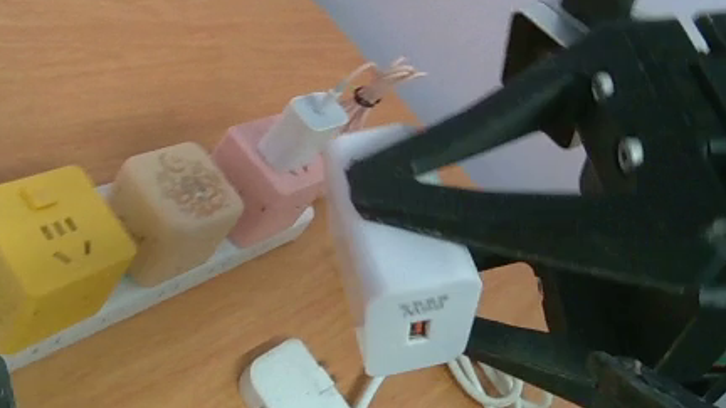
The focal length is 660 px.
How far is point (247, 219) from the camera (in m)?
0.424
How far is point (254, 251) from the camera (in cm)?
46.1
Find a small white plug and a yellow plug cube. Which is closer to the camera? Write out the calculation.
Small white plug: pixel (293, 400), depth ≈ 39.4 cm
Yellow plug cube: pixel (44, 251), depth ≈ 29.2 cm
Compare the depths: 29.2 < 39.4
Closer to the camera: yellow plug cube
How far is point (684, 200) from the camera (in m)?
0.130
